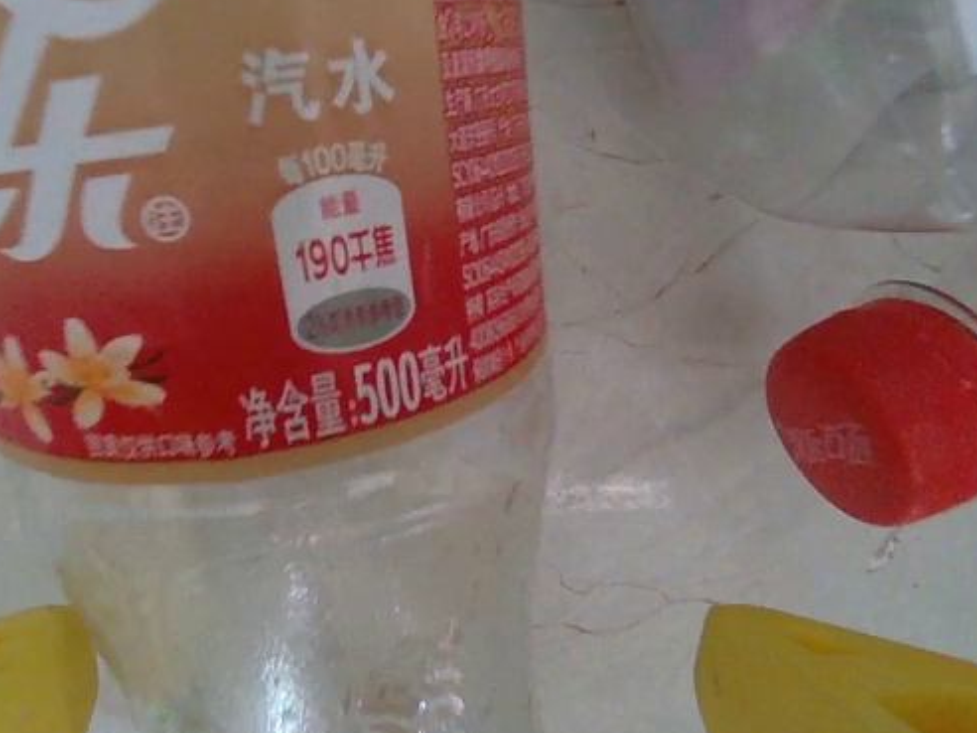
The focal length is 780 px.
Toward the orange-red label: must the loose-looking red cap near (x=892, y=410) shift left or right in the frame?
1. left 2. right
1
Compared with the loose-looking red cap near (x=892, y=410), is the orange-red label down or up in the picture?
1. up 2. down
1
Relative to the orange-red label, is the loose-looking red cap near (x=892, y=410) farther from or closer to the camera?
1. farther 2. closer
1
